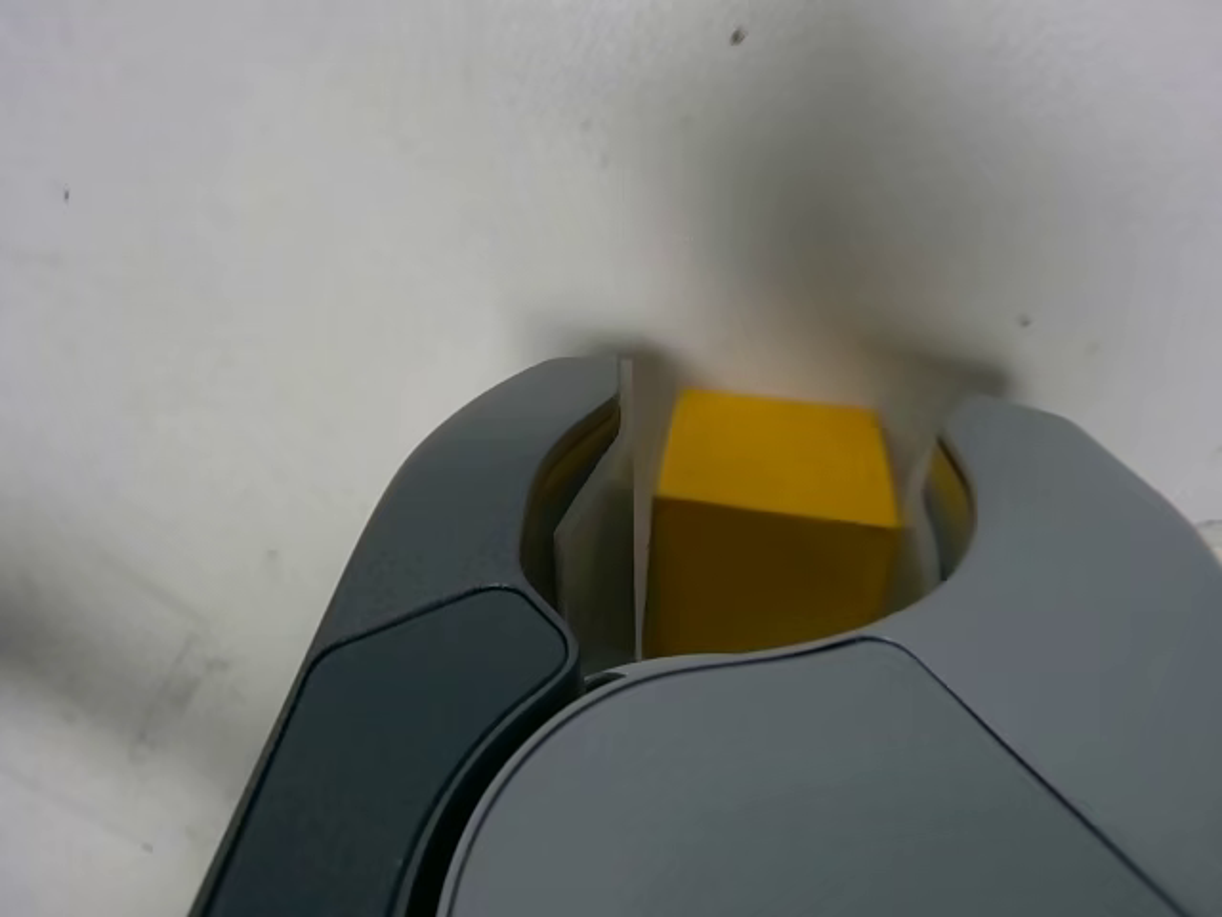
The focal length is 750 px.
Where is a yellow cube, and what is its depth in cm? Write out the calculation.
Pixel: (774, 545)
Edge pixels: (654, 522), (897, 541)
Apparent span = √((897 - 654)² + (541 - 522)²) = 244 px
Real span ≈ 3.7 cm
Distance from the camera = focal length × real span / apparent span = 750 × 3.7 / 244 = 11.4 cm
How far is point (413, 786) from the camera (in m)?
0.061
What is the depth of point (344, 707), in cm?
6.7
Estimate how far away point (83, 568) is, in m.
0.226
